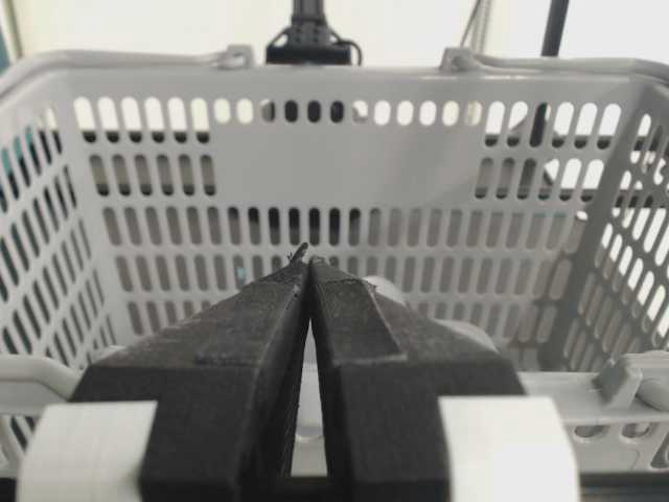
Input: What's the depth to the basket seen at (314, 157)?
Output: 48.9 centimetres
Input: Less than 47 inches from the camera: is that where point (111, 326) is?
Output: yep
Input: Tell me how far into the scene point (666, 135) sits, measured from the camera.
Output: 41.7 centimetres
